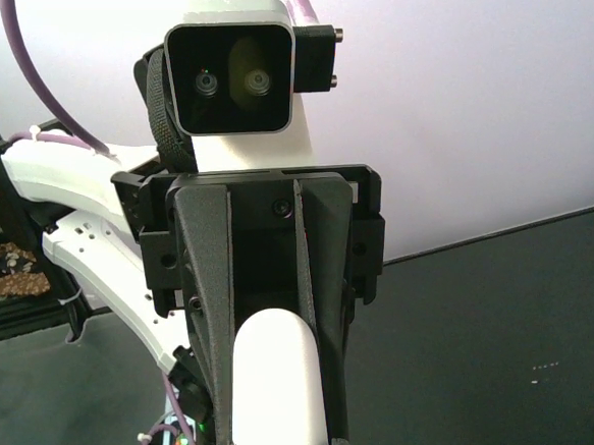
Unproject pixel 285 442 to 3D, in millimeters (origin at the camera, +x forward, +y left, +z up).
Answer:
(95, 3, -48)

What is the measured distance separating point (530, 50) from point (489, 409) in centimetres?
53.6

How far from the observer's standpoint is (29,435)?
1.817ft

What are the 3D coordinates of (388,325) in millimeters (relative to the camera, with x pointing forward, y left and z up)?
(624, -127, -144)

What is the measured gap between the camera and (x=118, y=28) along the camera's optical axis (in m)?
0.57

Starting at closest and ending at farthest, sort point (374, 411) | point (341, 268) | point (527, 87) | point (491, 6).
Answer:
point (341, 268) < point (374, 411) < point (491, 6) < point (527, 87)

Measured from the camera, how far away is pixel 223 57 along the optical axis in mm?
141

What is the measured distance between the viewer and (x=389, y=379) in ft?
1.79

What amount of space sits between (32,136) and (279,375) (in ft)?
1.33

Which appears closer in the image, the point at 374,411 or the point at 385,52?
the point at 374,411

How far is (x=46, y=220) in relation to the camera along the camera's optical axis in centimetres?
44.4

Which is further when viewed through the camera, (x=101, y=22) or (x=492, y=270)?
(x=492, y=270)

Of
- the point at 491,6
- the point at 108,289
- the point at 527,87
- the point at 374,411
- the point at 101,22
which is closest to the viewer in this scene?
the point at 108,289

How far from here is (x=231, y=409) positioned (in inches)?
4.58

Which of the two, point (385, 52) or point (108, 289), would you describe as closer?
point (108, 289)

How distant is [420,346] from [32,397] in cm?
55.0

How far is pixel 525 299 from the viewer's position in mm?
624

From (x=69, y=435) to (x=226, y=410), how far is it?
551mm

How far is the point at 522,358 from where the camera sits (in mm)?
541

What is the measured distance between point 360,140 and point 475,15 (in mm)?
241

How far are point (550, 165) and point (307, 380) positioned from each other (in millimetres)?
843

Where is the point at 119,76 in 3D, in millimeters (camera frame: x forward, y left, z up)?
(598, 247, 203)

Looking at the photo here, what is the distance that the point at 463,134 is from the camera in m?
0.74
